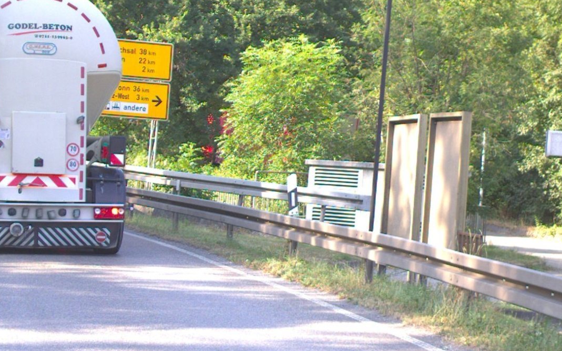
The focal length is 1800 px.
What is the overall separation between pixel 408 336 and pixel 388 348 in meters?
1.09

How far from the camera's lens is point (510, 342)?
14081 millimetres

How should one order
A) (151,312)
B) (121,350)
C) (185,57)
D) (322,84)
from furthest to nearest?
1. (185,57)
2. (322,84)
3. (151,312)
4. (121,350)

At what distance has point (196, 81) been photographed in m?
56.0

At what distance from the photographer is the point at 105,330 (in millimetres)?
14600

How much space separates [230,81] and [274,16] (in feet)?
7.81

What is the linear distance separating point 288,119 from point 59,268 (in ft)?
76.7

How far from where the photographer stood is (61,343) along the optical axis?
1363 cm

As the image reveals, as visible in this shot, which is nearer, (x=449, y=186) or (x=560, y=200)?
(x=449, y=186)

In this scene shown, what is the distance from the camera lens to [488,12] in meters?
40.7

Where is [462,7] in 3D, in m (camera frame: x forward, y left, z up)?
(38.98, -3.93, 3.61)

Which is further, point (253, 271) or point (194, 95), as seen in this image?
point (194, 95)

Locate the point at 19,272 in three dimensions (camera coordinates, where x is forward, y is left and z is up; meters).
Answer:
(20.93, 3.05, -1.13)

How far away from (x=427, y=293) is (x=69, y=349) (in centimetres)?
524

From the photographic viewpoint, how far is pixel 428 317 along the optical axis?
16.3 meters

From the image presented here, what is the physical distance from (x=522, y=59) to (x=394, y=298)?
21.5m

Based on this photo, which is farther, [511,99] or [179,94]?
[179,94]

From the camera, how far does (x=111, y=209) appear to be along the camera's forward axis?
24.5 meters

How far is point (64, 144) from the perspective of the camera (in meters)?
24.4

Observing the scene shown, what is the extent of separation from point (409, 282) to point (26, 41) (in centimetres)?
692

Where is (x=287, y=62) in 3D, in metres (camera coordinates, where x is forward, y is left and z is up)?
(46.31, -0.17, 2.89)

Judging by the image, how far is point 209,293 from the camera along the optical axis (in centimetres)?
1876

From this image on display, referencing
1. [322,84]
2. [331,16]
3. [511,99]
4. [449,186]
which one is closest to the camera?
[449,186]
